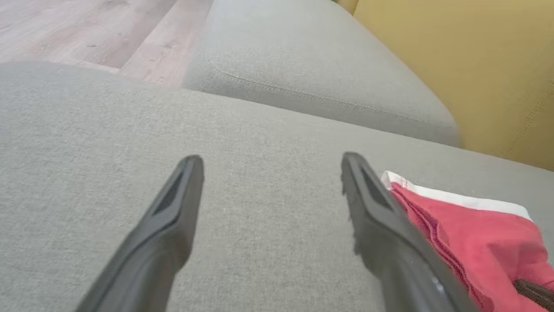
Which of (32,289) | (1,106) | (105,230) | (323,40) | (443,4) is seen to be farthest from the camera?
(443,4)

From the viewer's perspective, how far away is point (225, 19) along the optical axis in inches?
32.59

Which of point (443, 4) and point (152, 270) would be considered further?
point (443, 4)

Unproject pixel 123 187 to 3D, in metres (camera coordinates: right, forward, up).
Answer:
(-0.115, 0.262, -0.024)

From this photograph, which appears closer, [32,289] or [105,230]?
[32,289]

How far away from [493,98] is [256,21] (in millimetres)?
538

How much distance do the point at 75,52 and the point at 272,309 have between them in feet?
4.328

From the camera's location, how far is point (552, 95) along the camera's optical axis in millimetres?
620

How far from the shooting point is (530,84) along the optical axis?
641 mm

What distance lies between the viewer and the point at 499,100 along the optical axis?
27.41 inches

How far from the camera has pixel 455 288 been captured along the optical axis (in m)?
0.065

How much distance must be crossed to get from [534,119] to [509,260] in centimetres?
52.1

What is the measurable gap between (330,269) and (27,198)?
0.699 feet

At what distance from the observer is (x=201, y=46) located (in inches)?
28.55

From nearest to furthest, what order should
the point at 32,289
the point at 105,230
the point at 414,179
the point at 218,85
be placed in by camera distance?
the point at 32,289
the point at 105,230
the point at 414,179
the point at 218,85

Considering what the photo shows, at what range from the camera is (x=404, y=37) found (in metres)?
1.103

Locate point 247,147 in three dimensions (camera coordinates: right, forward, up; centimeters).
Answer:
(-2.9, 35.0, 0.9)

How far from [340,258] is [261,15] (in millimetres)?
762

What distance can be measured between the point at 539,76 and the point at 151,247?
76.7cm

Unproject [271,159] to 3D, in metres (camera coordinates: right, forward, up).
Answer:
(-0.006, 0.340, -0.003)

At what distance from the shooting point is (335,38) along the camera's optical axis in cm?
88.0

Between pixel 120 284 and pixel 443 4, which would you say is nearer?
pixel 120 284

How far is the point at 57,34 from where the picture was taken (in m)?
1.281
